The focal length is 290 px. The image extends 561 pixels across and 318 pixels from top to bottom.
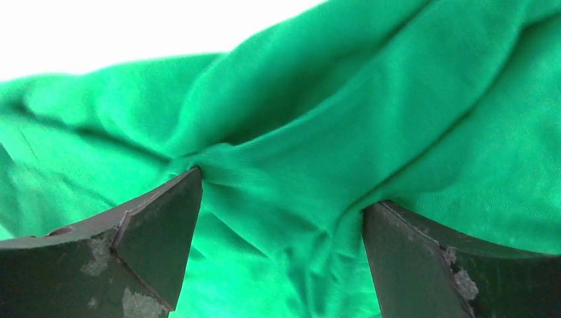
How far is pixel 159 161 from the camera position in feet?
0.508

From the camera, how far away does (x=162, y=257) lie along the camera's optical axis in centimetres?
10.5

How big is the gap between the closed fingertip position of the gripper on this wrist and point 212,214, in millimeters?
39

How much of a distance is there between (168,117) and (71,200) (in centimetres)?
10.2

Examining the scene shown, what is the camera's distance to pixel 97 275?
0.069 m

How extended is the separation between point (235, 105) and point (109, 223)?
0.070 meters

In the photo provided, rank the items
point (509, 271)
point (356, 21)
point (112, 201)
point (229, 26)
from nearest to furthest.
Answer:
point (509, 271)
point (356, 21)
point (229, 26)
point (112, 201)

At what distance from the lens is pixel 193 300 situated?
0.191m

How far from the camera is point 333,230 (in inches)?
5.44

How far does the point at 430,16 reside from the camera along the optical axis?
0.103 m

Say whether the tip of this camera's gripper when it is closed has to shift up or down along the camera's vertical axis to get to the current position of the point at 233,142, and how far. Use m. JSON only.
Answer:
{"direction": "up", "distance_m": 0.026}

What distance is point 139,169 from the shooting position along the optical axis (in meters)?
0.159

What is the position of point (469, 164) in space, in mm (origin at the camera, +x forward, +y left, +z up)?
(115, -76, -2)

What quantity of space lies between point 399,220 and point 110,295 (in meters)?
0.090

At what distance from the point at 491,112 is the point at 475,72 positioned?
1.8cm

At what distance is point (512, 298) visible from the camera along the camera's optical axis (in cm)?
5.4

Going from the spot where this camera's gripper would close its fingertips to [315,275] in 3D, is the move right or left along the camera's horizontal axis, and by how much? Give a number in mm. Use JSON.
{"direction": "right", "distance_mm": 21}

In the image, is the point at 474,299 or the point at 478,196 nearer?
the point at 474,299

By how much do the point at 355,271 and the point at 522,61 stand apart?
4.46 inches

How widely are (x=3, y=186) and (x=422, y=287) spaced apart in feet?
0.862

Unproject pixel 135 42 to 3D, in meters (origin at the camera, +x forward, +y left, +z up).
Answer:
(0.160, 0.083, 0.066)

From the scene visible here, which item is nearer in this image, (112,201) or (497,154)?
(497,154)

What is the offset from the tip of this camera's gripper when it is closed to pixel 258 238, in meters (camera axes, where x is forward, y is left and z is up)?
(0.000, 0.009, -0.024)

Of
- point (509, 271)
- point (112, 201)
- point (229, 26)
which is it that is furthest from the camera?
point (112, 201)

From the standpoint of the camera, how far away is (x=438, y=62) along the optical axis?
0.352 feet

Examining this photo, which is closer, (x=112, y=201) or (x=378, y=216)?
(x=378, y=216)

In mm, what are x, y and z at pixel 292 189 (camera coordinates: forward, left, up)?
(134, -5, -14)
